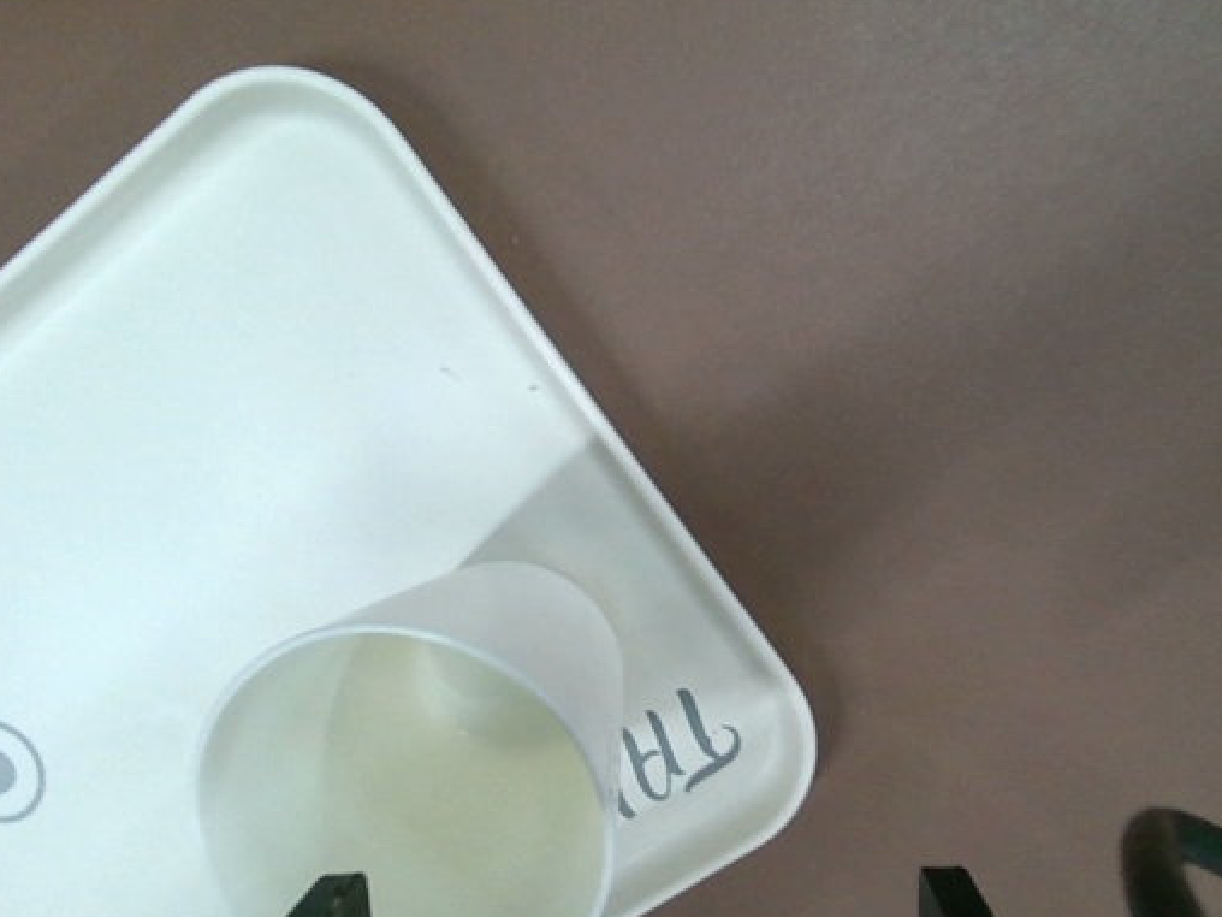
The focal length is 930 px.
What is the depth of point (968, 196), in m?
0.211
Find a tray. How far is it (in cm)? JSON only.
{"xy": [253, 398], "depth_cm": 22.9}
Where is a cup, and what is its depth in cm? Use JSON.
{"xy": [424, 744], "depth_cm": 22.6}
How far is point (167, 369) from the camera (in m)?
0.228
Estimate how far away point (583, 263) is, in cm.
21.9
